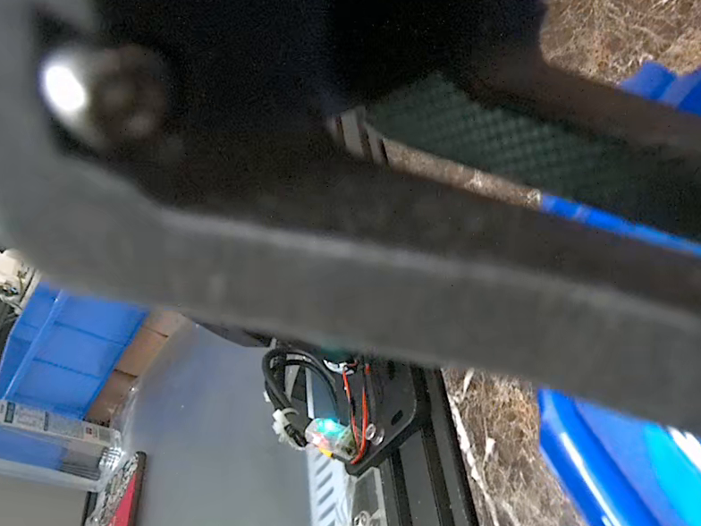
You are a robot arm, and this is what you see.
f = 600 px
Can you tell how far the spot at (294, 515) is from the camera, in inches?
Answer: 16.5
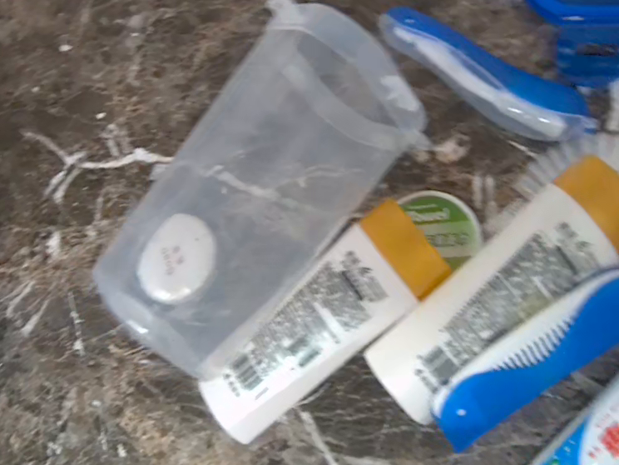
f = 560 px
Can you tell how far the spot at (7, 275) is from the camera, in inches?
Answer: 12.4
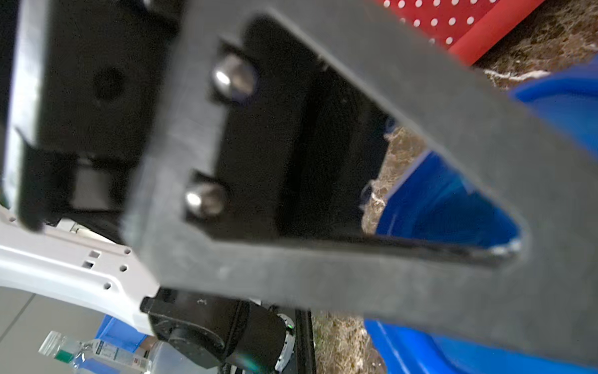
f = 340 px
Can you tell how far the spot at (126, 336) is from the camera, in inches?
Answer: 28.4
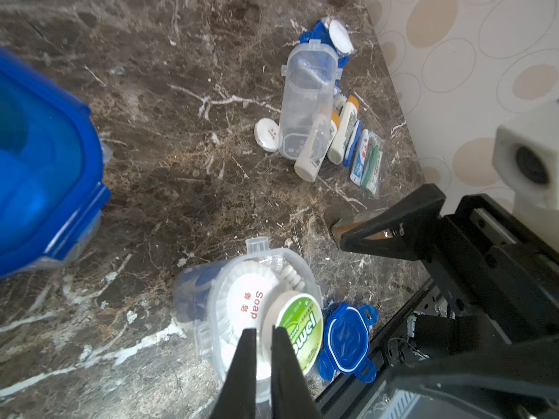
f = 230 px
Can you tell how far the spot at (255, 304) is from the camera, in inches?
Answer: 5.3
